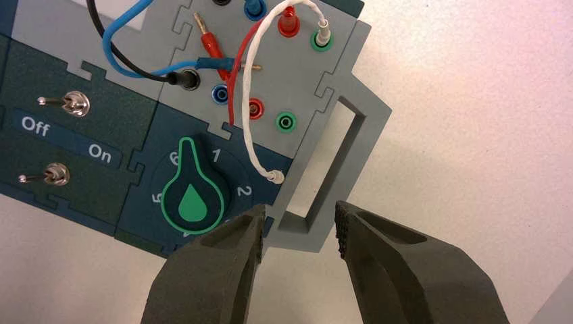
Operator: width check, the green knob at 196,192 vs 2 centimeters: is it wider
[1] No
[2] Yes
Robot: [2] Yes
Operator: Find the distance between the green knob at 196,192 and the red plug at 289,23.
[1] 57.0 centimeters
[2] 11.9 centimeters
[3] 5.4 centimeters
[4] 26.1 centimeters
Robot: [2] 11.9 centimeters
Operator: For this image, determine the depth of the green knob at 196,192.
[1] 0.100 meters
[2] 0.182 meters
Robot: [2] 0.182 meters
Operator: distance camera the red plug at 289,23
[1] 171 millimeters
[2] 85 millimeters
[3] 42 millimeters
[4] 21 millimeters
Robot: [1] 171 millimeters
